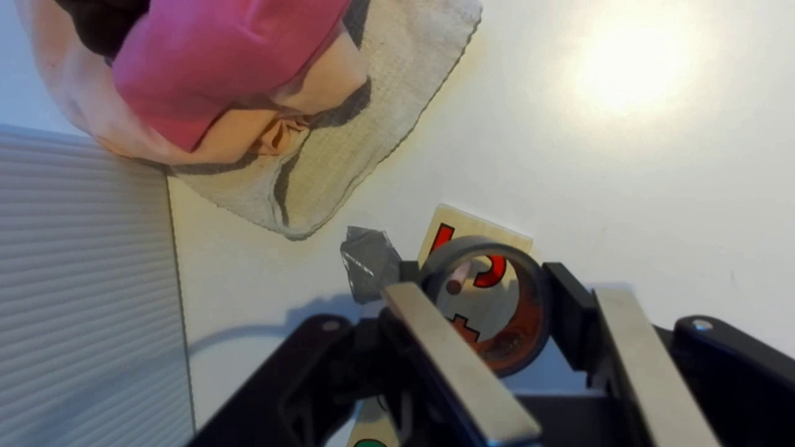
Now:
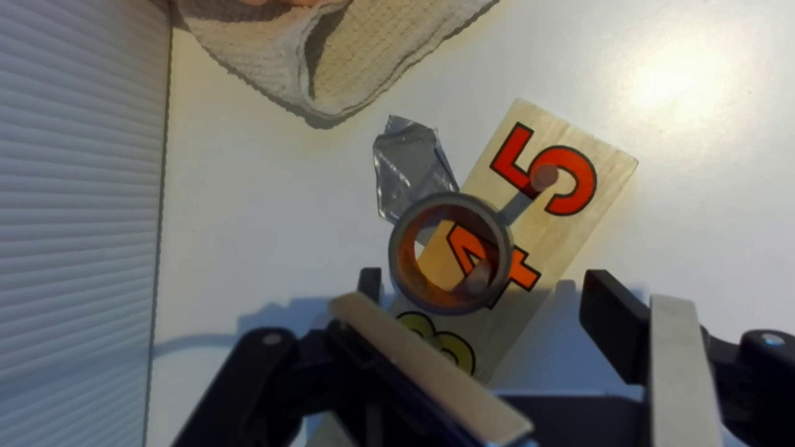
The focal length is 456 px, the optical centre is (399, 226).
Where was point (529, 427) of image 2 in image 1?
on the gripper
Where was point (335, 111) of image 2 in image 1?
[305, 227]
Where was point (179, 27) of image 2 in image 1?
[172, 177]
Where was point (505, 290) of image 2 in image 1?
hidden
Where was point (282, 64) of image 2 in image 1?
[259, 205]
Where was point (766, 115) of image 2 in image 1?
[616, 194]
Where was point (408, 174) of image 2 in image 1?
[371, 267]
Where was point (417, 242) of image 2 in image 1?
hidden
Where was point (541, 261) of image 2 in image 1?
[478, 323]
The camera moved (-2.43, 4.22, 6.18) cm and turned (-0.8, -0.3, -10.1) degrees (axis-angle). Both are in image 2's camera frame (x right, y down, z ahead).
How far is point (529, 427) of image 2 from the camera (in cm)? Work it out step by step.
Match in image 1: it moves with the camera, so can't triangulate
Estimated depth ~ 7.2 cm
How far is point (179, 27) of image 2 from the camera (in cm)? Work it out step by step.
Match in image 1: (172, 177)
Lens distortion: small
With the camera's turn undone = (172, 177) rotated by (0.8, 0.3, 10.1) degrees = (187, 132)
Parallax in y = 132 - 27 = 105 px
Pixels from centre = 132 - 226 = -94 px
Depth = (focal length * move down - pixels from centre * move ahead) / parallax = (456 * 4.22 - (-94) * 6.18) / 105 = (1924.32 - (-580.92)) / 105 = 2505.24 / 105 = 23.9 cm
